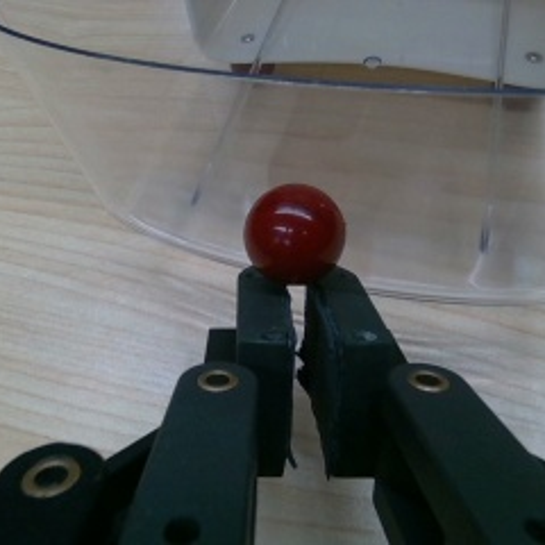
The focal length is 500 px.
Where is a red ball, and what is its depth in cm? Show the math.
Pixel: (291, 235)
Opposite edges: (244, 233), (344, 233)
Size in the image = 344 - 244 = 100 px
Physical size ≈ 1.9 cm
Distance from the camera = focal length × physical size / size in the image = 500 × 1.9 / 100 = 9.5 cm
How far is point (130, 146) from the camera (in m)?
0.180
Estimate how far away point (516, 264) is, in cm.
13.3
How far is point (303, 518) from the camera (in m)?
0.105
